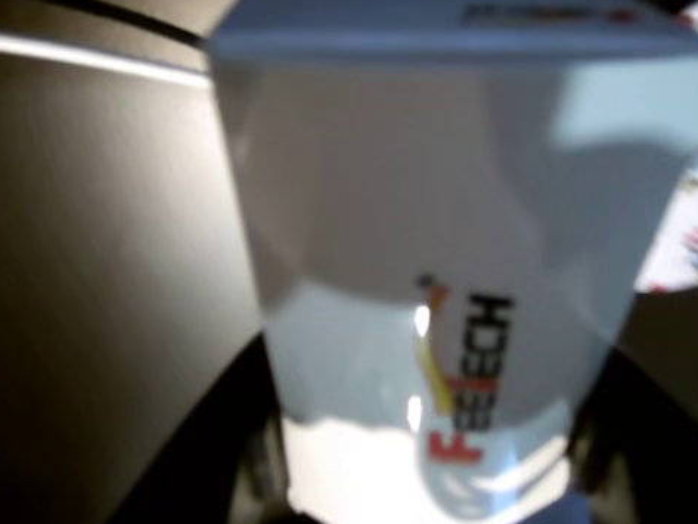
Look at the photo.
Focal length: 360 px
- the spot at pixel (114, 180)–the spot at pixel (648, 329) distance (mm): 299
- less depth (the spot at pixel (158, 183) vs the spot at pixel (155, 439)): spot at pixel (158, 183)
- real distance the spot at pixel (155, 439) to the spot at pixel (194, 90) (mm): 195
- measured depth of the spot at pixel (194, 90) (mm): 124
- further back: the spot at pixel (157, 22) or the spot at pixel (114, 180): spot at pixel (114, 180)
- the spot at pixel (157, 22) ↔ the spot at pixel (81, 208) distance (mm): 83
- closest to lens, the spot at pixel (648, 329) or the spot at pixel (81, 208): spot at pixel (81, 208)
